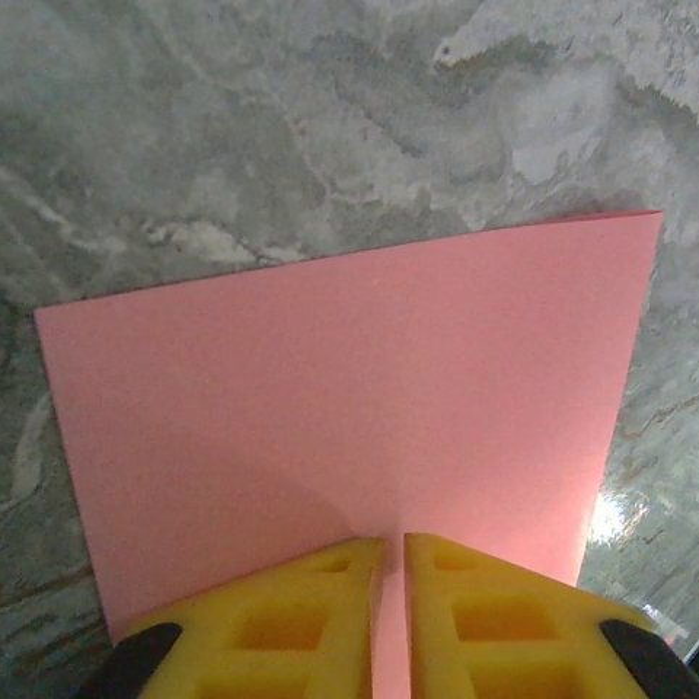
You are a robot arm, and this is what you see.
1. Tell me how to nudge the arm so it's aiming right at the pink sheet at pixel (257, 418). (Unit: cm) Digits only. Count right and down as positive.
[-1.5, -3.6]
2. Camera distance of the pink sheet at pixel (257, 418)? (Unit: cm) Digits only.
6.7
